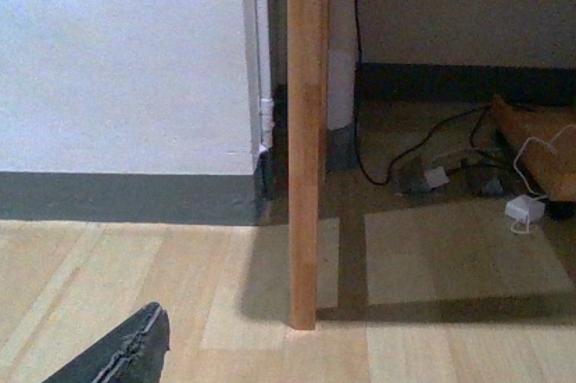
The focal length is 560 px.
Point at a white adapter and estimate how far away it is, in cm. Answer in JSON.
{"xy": [525, 210], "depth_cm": 109.6}
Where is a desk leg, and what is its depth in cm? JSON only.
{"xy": [312, 9], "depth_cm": 60.7}
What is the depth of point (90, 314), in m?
0.845
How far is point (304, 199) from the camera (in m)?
0.718
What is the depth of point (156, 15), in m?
0.938
